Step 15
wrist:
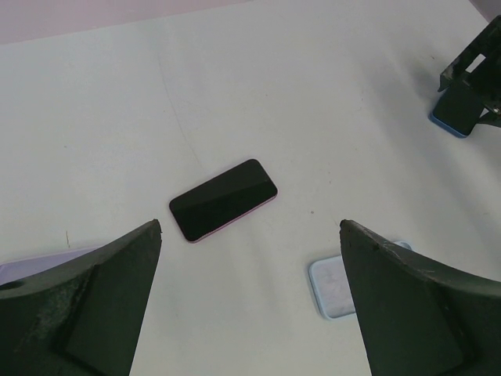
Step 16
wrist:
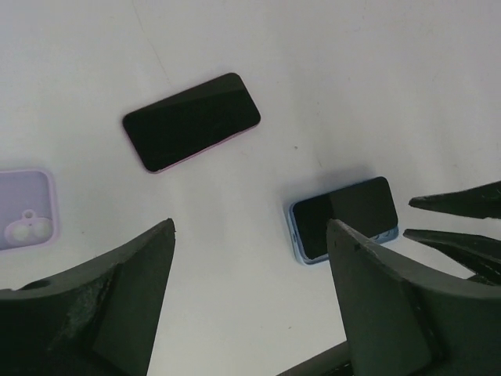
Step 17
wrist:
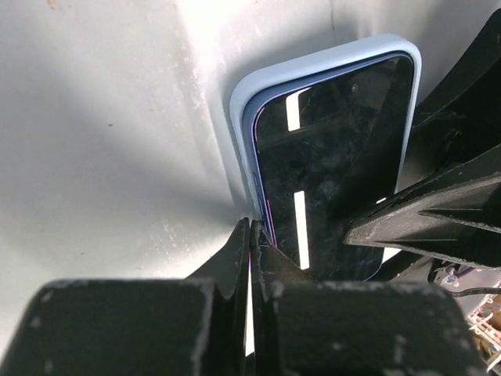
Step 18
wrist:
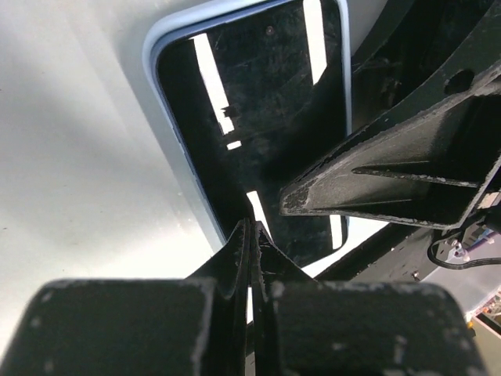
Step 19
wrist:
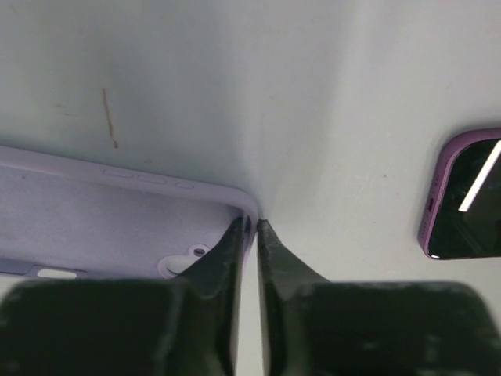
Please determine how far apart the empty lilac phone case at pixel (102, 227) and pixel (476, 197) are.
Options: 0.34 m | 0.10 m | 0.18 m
0.18 m
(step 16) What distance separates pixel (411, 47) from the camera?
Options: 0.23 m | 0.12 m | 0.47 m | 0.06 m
0.47 m
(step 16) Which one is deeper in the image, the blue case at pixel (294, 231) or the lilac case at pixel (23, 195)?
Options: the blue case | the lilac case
the blue case
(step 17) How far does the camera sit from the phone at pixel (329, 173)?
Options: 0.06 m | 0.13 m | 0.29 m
0.13 m
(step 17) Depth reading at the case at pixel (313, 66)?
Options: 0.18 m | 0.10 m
0.10 m
